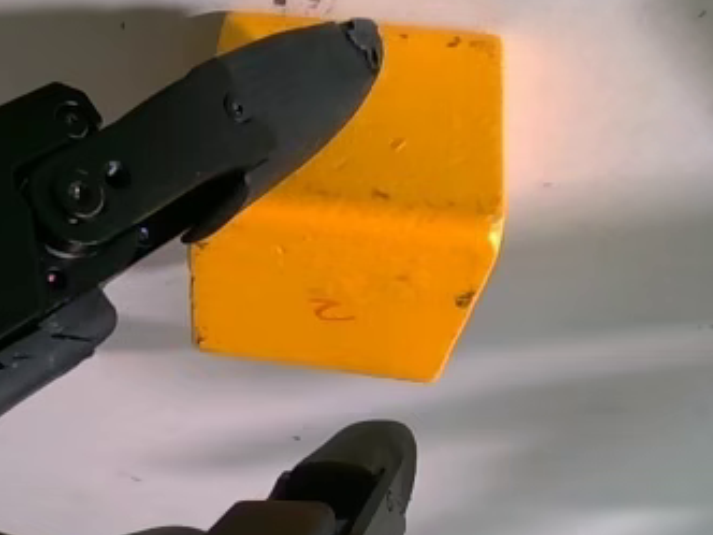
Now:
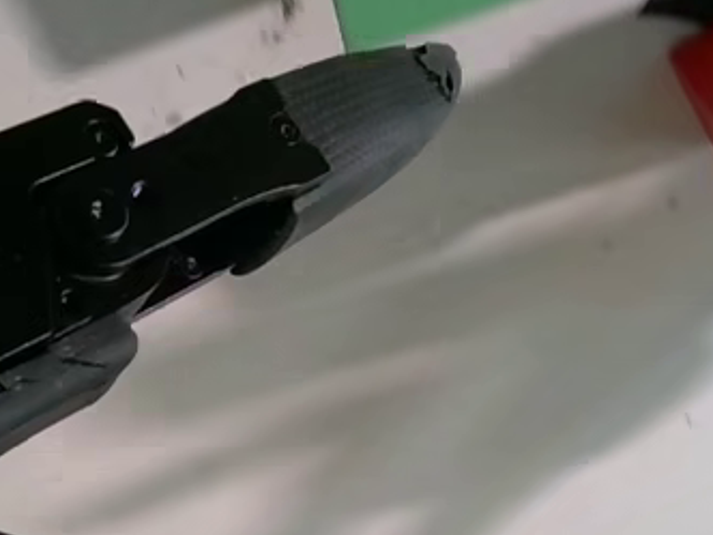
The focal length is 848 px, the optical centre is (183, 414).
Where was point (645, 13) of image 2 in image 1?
out of view
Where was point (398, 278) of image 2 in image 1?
[620, 261]
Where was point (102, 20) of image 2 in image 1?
out of view
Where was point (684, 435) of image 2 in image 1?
out of view
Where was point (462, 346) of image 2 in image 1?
out of view
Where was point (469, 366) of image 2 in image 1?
out of view
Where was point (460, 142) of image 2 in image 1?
out of view
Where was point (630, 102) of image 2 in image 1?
out of view
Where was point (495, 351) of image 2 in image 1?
out of view
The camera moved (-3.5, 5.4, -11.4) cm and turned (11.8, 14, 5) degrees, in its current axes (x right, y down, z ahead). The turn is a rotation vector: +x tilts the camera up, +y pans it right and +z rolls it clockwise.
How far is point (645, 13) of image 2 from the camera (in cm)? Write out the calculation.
In image 1: out of view, so can't triangulate
Depth ≈ 24.8 cm
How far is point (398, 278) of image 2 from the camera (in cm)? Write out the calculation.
In image 1: (620, 261)
Lens distortion: small
Corrected for the turn = (620, 261) rotated by (-11.8, -14, -5) degrees = (371, 418)
Shift in y = 418 − 278 = 140 px
Pixels from centre = 418 − 414 = 4 px
Depth = (focal length × move down − pixels from centre × move ahead) ÷ shift = (848 × 5.4 − 4 × (-11.4)) ÷ 140 = (4579.2 − (-45.6)) ÷ 140 = 4624.8 ÷ 140 = 33.0 cm
